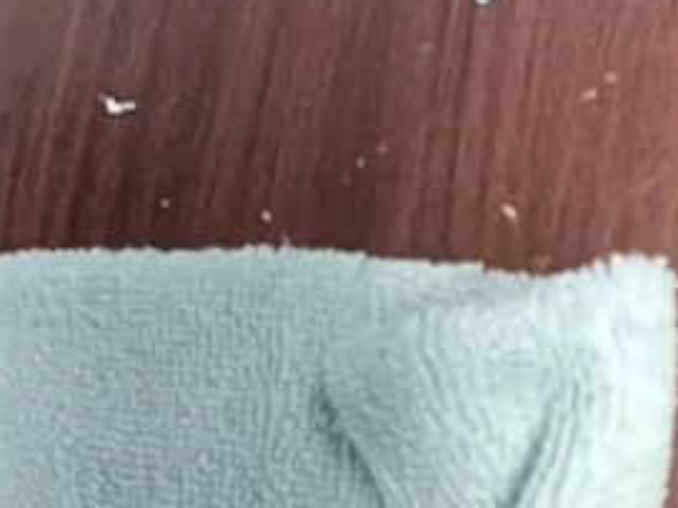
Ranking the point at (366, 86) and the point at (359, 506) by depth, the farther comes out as the point at (366, 86).
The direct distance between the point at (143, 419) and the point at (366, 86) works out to 6 centimeters.
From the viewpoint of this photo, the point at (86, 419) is 12 centimeters away.
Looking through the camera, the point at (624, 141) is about 12 centimeters away.
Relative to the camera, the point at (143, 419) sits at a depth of 12 centimeters.
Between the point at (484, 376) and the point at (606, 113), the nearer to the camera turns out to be the point at (484, 376).
